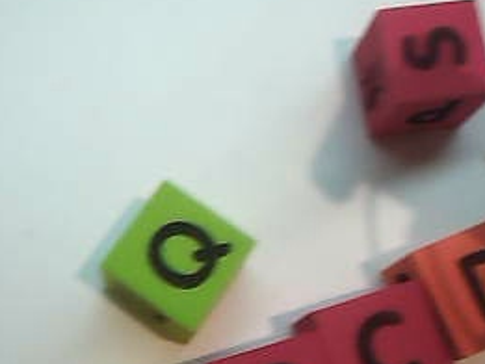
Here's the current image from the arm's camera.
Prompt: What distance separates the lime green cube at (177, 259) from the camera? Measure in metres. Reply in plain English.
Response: The depth of the lime green cube at (177, 259) is 0.372 metres.

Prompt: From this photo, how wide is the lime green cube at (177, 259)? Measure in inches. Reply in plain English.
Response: The width of the lime green cube at (177, 259) is 2.1 inches.

